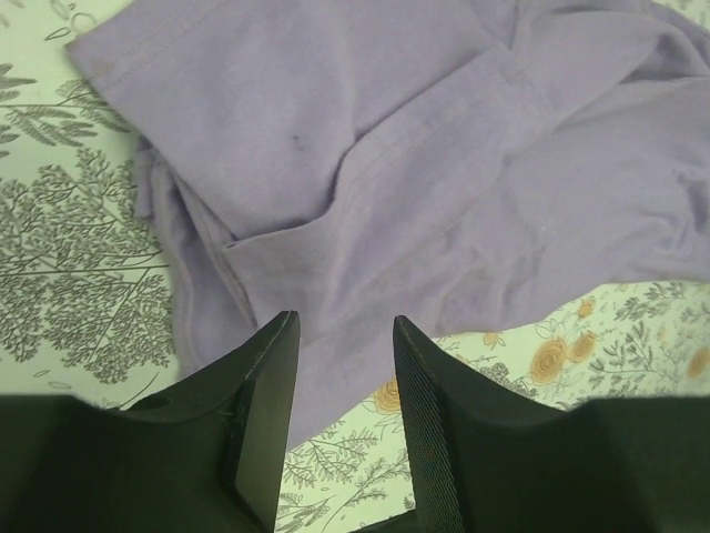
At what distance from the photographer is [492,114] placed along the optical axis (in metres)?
0.219

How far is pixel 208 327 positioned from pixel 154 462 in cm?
17.4

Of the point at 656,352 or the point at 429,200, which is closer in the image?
the point at 429,200

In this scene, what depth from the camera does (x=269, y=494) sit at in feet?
0.327

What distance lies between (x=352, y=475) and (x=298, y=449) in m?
0.052

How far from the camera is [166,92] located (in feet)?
0.573

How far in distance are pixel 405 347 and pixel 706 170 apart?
407mm

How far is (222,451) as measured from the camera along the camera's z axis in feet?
0.209

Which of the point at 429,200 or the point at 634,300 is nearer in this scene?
the point at 429,200

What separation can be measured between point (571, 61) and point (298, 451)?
28.7cm

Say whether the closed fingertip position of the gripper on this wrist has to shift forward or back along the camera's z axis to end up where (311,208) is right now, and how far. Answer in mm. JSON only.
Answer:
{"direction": "forward", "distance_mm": 42}

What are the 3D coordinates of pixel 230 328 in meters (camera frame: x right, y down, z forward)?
(-0.059, 0.029, 0.221)

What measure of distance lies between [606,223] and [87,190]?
1.137ft

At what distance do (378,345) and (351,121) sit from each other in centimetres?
12.2

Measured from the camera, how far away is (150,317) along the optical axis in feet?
0.679

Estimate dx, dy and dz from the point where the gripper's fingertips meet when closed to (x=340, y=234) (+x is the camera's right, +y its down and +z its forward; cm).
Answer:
(-0.1, -3.4, 5.0)

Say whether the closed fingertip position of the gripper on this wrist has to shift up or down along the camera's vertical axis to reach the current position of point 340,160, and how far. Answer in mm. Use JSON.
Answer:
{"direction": "up", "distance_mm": 68}

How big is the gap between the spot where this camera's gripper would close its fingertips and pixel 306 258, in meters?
0.052

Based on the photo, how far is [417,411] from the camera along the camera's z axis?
3.63 inches

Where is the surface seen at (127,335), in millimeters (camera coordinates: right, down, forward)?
(-104, 31, 204)

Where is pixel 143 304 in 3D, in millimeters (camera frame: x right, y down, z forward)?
(-95, 16, 204)

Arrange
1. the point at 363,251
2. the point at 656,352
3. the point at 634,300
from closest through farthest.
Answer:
the point at 363,251
the point at 634,300
the point at 656,352

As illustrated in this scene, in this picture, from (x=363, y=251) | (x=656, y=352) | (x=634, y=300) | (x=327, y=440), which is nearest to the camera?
(x=363, y=251)

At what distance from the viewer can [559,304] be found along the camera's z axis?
0.312 meters

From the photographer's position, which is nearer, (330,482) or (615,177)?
(330,482)

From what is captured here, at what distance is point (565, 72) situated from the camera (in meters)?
0.252

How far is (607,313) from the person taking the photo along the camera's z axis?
375mm
